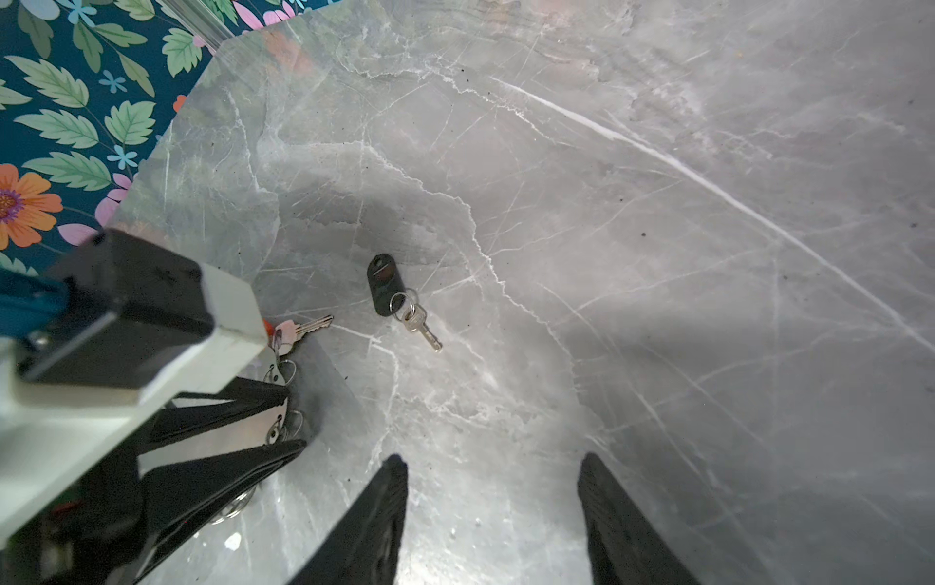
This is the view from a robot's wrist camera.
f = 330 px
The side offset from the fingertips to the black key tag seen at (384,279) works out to 6.9cm to the left.
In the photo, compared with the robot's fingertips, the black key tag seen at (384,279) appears higher.
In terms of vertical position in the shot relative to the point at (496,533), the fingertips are further up.
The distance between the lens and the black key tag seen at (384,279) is 22.5cm.
